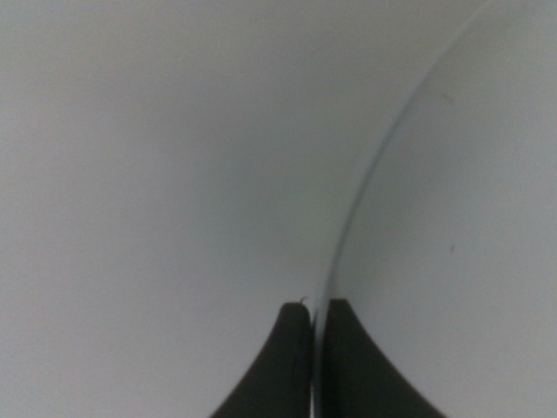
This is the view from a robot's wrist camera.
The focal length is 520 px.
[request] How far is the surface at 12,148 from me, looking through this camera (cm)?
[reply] approximately 16.6 centimetres
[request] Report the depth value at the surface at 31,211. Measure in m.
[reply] approximately 0.169 metres
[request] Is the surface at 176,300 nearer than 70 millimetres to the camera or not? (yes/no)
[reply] no
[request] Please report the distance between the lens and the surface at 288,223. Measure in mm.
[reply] approximately 178 millimetres
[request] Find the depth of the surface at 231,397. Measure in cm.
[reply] approximately 8.0 centimetres
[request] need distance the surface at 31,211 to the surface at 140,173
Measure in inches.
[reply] approximately 1.4 inches
